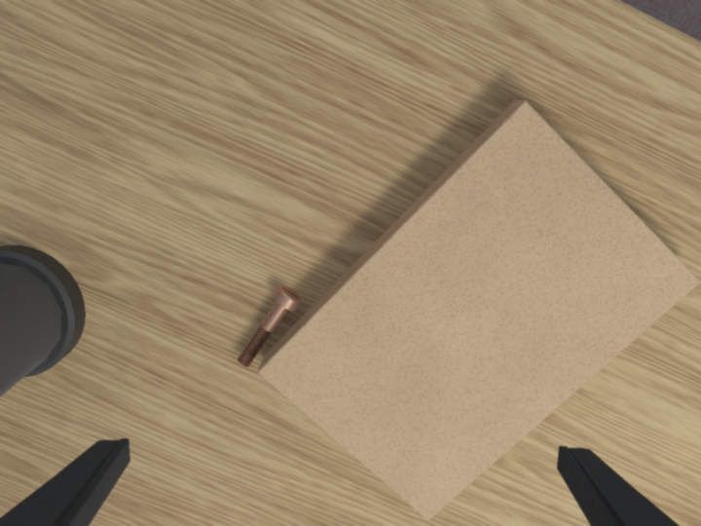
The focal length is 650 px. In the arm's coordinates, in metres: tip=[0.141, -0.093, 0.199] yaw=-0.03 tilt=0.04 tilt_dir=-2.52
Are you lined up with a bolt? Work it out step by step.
Bolt: pixel (270, 322)
Going straight down, the gripper lands at: (362, 227)
Error right in the image ≈ -0.060 m
Error up in the image ≈ -0.063 m
Image right, in the arm's axes = (cos(yaw), sin(yaw)) = (cos(-0.03), sin(-0.03)) = (1.000, -0.030)
Image up, in the arm's axes = (-sin(yaw), cos(yaw)) = (0.030, 1.000)
Move = error right × image right + error up × image up = -0.060 × (1.000, -0.030) + (-0.063) × (0.030, 1.000) = (-0.062, -0.061) m
Target = tip + move = (0.141, -0.093) + (-0.062, -0.061) = (0.079, -0.154) m
Distance to move = √((-0.062)² + (-0.061)²) = 0.087 m
Lined up (within 0.02 m)? 0.087 ≥ 0.02, so no
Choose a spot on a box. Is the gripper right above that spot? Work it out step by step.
Box: pixel (477, 313)
Going straight down, the gripper lands at: (362, 227)
Error right in the image ≈ 0.074 m
Error up in the image ≈ -0.047 m
Image right, in the arm's axes = (cos(yaw), sin(yaw)) = (cos(-0.03), sin(-0.03)) = (1.000, -0.030)
Image up, in the arm's axes = (-sin(yaw), cos(yaw)) = (0.030, 1.000)
Move = error right × image right + error up × image up = 0.074 × (1.000, -0.030) + (-0.047) × (0.030, 1.000) = (0.073, -0.049) m
Target = tip + move = (0.141, -0.093) + (0.073, -0.049) = (0.214, -0.142) m
Distance to move = √(0.073² + (-0.049)²) = 0.088 m
Lined up (within 0.02 m)? 0.088 ≥ 0.02, so no
